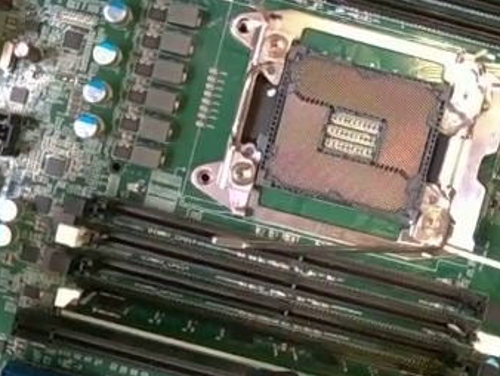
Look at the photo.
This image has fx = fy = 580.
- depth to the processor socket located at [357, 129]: 21.1 centimeters
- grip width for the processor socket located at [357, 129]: 5.8 centimeters
